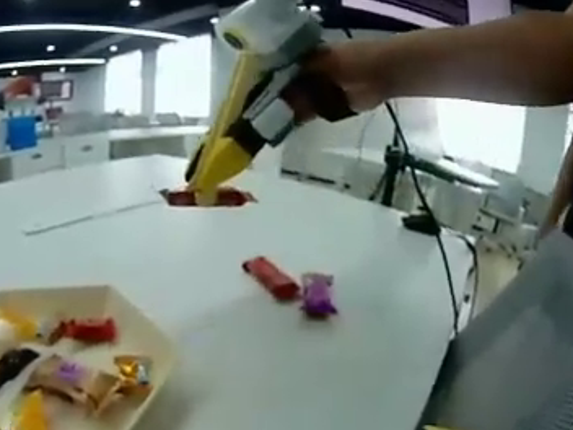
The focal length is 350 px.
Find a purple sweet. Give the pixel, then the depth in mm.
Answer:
(318, 295), 352 mm

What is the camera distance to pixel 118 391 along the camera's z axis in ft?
0.582

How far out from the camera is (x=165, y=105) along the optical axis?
214.62 inches

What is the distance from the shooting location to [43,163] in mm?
1970

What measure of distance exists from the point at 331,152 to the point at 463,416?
2385 mm

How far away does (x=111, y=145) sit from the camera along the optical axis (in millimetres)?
2702

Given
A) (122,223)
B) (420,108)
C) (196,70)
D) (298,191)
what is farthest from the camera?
(196,70)

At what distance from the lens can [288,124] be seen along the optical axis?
0.918 feet

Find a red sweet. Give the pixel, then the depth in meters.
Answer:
[271, 277], 0.381 meters

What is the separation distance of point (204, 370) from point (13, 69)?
23.255 feet

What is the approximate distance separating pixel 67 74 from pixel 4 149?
15.046ft

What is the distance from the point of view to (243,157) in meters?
0.273

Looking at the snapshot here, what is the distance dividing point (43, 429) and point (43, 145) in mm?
2493

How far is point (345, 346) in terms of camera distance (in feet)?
0.972

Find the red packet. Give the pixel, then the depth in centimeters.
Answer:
(228, 197), 29.6 centimeters

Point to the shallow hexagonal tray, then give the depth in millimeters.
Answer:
(145, 323), 235 millimeters

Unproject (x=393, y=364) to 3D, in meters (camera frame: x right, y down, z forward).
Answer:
(0.101, 0.126, 0.278)

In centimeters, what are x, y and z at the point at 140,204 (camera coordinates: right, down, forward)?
(-28.8, -2.8, 64.8)

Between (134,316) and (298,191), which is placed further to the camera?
(298,191)

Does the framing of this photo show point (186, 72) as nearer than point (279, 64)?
No

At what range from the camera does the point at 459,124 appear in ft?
12.795
